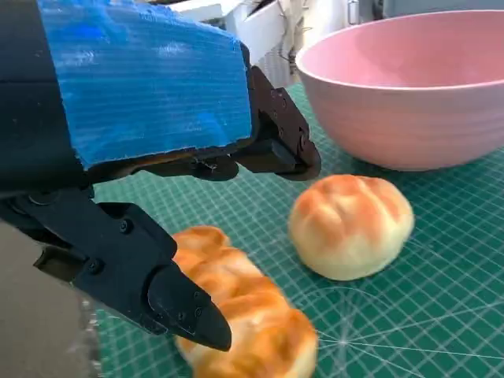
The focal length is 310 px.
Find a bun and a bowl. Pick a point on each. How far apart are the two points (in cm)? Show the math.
Bun: pixel (350, 226), depth ≈ 18.0 cm
Bowl: pixel (409, 94), depth ≈ 18.2 cm
Gap in the image plane ≈ 8.6 cm
Depth gap = 18.2 - 18.0 = 0.2 cm
Straight-line distance = sqrt(gap in the image plane^2 + depth gap^2) = sqrt(8.6^2 + 0.2^2) = 8.6 cm
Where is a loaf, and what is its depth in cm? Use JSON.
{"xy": [240, 311], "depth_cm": 14.4}
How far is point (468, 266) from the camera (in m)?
0.190
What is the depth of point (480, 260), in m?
0.192
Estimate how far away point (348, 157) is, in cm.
30.8
